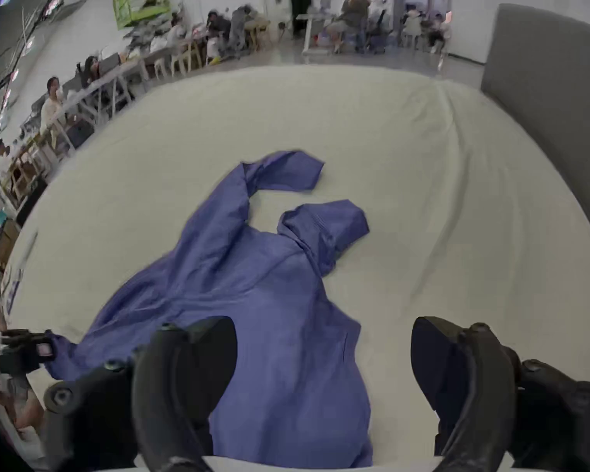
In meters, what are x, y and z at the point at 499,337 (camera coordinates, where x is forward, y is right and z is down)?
(0.167, 0.238, 0.130)

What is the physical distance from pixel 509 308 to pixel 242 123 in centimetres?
64.1

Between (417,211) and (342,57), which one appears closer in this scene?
(417,211)

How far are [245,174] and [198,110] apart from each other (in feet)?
1.557

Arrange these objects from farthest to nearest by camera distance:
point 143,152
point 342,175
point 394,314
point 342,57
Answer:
1. point 342,57
2. point 143,152
3. point 342,175
4. point 394,314

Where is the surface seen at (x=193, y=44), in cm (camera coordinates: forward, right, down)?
(301.2, -222.8, -374.8)

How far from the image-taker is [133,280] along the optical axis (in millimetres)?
267

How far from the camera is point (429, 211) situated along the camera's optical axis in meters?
0.284

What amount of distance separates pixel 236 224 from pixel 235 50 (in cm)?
484.8

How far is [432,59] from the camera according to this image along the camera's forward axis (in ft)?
10.498

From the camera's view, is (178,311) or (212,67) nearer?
(178,311)

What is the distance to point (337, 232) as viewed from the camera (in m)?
0.259

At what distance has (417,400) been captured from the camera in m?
0.158

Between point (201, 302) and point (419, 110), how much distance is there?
0.667 meters

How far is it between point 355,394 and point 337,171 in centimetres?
31.8

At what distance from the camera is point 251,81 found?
720 millimetres

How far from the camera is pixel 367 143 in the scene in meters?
0.395

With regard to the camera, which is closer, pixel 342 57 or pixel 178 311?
pixel 178 311

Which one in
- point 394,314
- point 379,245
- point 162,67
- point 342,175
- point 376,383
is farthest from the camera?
point 162,67

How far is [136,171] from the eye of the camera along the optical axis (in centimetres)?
44.7

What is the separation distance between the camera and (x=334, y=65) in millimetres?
805

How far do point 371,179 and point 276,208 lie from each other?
15.9 cm

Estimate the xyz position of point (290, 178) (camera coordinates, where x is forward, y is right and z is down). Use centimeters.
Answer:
(33.3, -0.8, -8.8)
